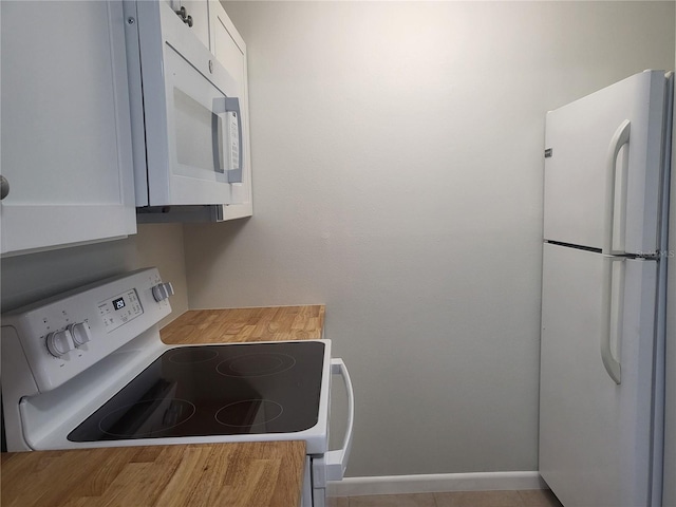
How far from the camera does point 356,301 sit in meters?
2.34

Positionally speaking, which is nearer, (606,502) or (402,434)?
(606,502)

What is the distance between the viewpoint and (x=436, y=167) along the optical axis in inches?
89.4

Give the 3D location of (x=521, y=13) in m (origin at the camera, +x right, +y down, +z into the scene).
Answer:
(0.81, -1.06, 2.20)

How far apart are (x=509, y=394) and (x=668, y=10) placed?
1869mm

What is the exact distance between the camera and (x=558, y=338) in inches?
83.8

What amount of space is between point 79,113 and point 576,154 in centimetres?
175

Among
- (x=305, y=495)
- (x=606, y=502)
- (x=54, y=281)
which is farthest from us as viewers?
(x=606, y=502)

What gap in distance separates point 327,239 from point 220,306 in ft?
1.97

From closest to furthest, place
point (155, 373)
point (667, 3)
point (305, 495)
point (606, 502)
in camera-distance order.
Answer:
point (305, 495), point (155, 373), point (606, 502), point (667, 3)

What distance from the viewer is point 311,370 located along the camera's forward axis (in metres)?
1.46

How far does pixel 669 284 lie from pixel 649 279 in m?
0.06

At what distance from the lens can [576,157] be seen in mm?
1927

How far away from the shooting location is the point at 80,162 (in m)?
0.84

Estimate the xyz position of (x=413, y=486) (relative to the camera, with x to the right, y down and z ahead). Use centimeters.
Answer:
(37, 113, 241)

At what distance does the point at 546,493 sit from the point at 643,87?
1.85m

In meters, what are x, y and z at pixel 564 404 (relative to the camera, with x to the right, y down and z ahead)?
(0.95, 0.63, 2.09)

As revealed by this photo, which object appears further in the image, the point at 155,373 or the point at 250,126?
the point at 250,126

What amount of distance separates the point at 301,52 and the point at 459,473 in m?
2.12

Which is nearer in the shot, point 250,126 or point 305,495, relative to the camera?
point 305,495

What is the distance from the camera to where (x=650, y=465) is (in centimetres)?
164

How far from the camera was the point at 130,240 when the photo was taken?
1.68 m

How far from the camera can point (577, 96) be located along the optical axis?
2.22m
